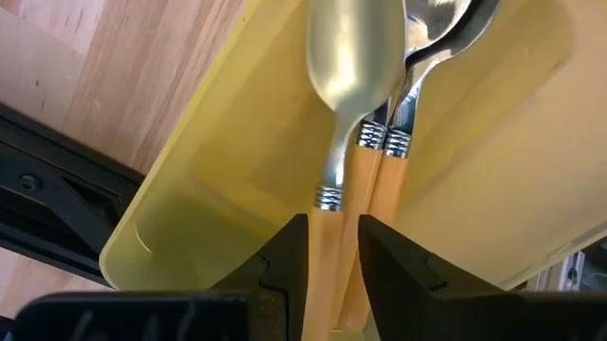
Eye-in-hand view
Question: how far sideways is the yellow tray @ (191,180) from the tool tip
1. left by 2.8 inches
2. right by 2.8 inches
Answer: 1

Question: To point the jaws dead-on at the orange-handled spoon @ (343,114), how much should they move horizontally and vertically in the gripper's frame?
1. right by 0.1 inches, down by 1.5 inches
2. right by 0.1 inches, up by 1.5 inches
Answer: 2

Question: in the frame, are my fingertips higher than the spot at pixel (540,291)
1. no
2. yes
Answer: 2

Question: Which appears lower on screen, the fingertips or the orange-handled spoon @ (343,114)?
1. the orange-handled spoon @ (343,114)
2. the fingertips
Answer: 2

